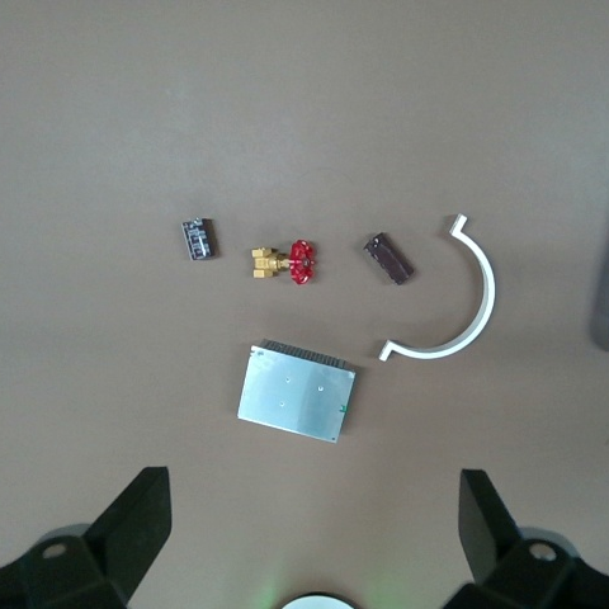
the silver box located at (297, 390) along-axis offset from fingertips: 43.7 cm
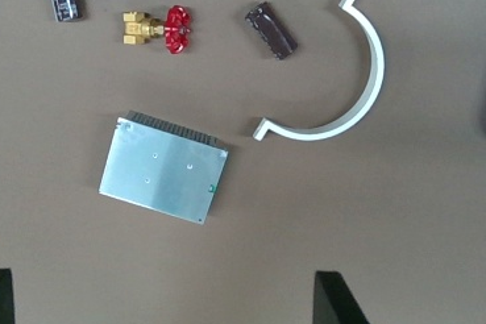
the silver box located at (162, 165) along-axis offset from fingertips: 42.2 cm
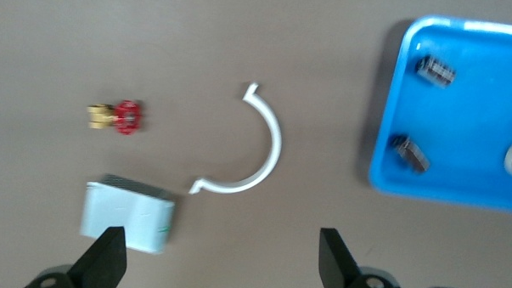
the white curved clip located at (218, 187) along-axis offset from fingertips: 34.9 cm
